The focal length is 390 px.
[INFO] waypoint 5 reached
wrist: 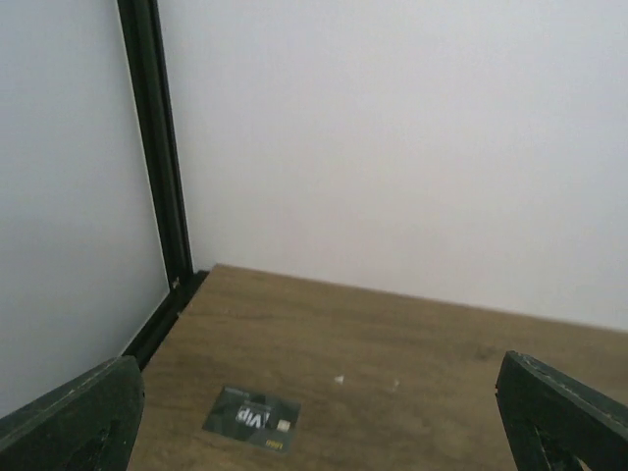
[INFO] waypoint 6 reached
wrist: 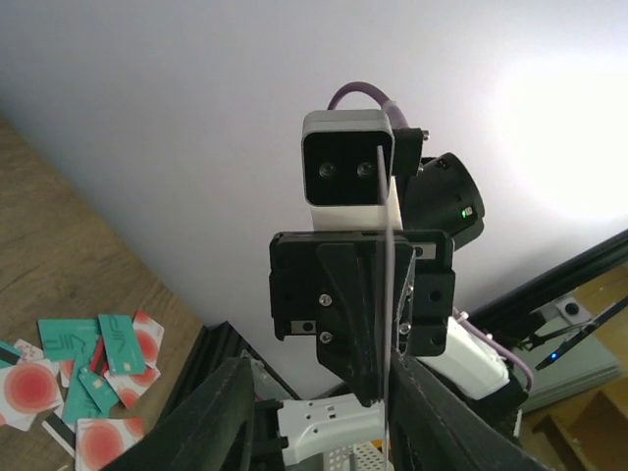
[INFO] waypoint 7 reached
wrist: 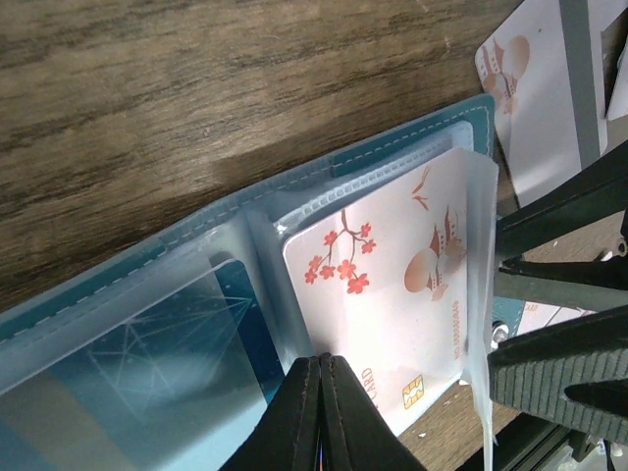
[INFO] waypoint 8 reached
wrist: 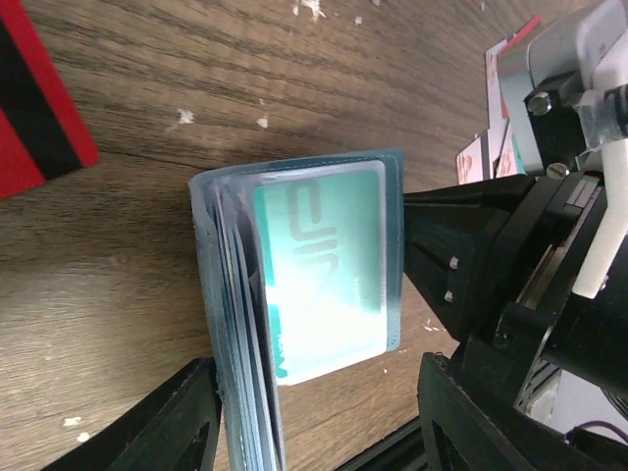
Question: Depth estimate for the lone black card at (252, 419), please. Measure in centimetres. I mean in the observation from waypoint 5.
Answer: 37.7

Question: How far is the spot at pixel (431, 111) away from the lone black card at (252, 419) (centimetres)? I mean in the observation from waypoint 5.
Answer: 37.1

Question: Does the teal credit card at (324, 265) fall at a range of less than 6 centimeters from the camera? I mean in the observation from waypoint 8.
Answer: No.

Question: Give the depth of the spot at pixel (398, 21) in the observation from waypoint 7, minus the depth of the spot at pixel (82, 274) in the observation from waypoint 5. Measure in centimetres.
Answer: -30.8

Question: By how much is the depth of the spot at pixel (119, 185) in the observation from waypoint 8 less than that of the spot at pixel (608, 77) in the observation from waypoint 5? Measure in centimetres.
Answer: 24.7

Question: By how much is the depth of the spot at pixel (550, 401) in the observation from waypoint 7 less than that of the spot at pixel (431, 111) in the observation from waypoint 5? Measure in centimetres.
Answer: 33.3

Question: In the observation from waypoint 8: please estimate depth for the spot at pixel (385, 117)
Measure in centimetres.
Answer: 20.9

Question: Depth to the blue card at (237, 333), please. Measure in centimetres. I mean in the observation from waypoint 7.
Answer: 8.7

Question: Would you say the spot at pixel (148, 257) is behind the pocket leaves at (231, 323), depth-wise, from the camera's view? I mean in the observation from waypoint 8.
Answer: Yes.

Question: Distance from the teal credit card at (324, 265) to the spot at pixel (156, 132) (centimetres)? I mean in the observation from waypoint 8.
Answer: 7.5

